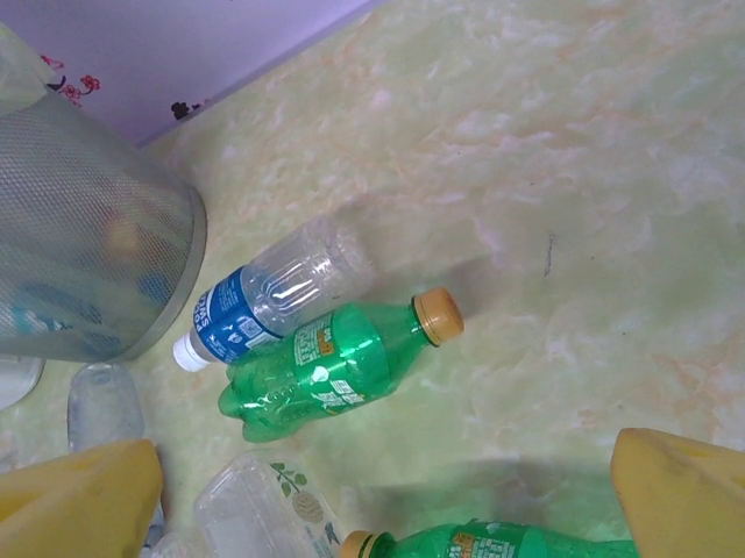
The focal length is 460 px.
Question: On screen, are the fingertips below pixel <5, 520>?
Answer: No.

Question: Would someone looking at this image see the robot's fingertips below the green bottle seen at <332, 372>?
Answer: Yes.

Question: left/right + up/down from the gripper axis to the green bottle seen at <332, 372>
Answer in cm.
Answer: The gripper should go 2.6 cm to the left and 8.1 cm down.

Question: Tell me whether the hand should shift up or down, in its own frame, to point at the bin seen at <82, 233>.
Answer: In the gripper frame, the vertical direction toward the bin seen at <82, 233> is down.

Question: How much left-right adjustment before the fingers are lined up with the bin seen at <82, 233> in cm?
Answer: That's 22.5 cm to the left.

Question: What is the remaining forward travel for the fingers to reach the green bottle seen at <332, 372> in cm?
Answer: 13.9 cm forward.

